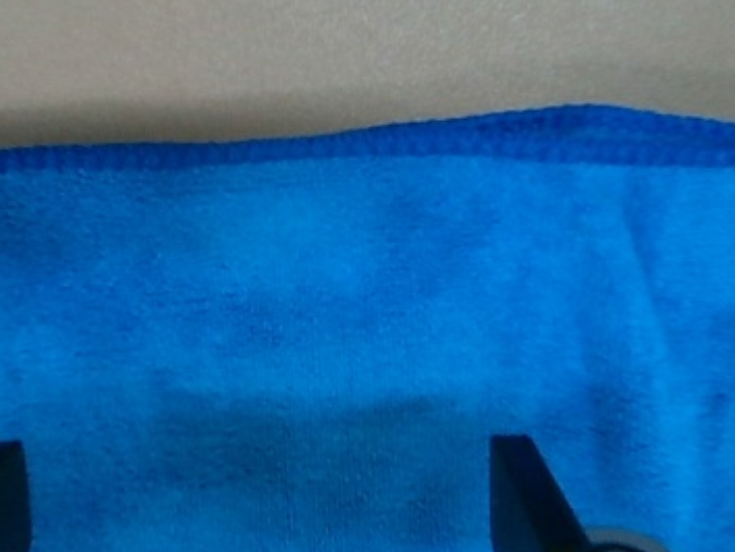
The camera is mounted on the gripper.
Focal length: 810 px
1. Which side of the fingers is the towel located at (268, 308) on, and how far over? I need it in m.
0.002 m to the right
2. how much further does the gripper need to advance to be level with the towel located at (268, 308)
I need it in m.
roughly 0.007 m
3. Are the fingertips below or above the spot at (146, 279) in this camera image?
below
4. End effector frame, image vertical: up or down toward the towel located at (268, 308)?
up
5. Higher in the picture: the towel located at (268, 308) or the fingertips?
the towel located at (268, 308)
